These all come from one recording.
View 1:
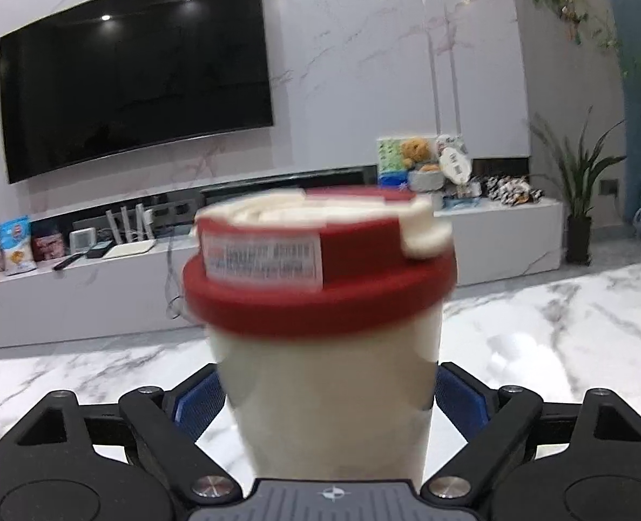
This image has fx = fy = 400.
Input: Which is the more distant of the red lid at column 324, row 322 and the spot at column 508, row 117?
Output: the spot at column 508, row 117
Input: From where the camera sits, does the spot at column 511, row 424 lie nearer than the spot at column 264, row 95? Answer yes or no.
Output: yes
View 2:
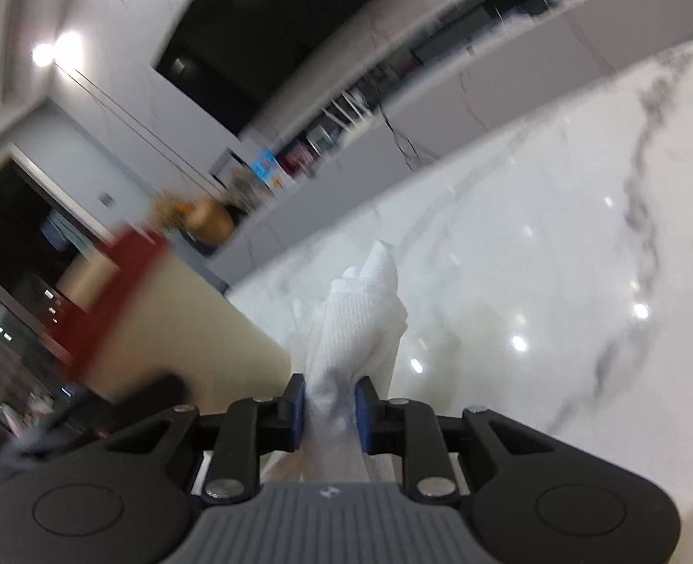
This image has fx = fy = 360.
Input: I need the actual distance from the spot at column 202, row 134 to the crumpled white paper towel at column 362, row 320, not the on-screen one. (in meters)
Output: 2.33 m
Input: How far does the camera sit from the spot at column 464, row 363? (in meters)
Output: 0.21 m
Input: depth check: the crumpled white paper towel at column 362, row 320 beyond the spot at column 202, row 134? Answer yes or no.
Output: no
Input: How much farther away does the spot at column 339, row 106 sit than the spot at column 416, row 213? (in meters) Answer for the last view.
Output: 1.28 m
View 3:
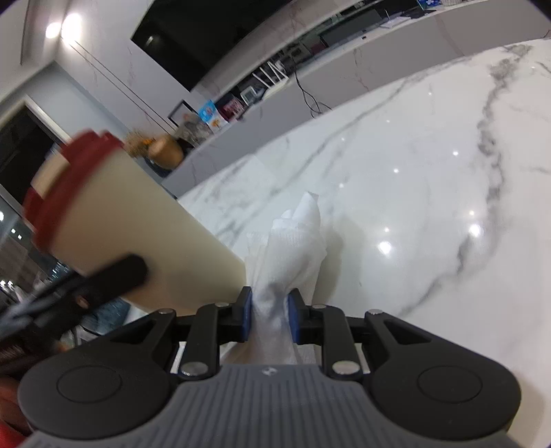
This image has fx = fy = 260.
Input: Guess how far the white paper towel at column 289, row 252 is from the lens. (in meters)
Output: 0.13 m
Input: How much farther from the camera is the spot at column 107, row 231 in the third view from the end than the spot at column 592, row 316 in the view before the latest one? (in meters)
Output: 1.48 m
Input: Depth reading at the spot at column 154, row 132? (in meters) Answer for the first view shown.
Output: 1.51 m
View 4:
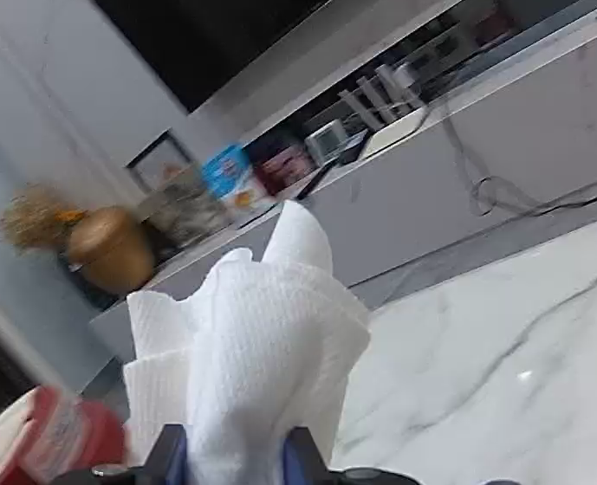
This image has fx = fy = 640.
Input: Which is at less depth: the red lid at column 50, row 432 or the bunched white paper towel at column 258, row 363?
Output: the bunched white paper towel
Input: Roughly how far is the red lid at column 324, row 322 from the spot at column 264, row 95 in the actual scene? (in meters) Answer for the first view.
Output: 1.59 m
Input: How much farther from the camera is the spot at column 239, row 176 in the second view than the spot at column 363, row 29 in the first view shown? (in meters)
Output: 0.64 m
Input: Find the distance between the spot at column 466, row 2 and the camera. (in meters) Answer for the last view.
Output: 1.59 m
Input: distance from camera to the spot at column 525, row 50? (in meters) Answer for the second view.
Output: 0.98 m
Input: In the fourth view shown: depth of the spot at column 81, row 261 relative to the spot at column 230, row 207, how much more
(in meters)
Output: 0.39 m
